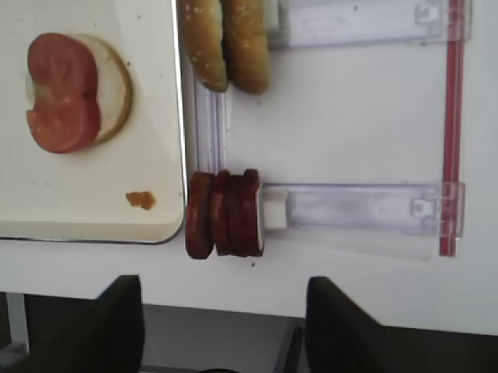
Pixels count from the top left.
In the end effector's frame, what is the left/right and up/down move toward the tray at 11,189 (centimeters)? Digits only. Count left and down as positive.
[18.7, 6.6]
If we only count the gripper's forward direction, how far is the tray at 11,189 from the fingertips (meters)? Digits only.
0.245
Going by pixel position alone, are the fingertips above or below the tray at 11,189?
below
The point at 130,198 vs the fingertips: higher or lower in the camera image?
higher
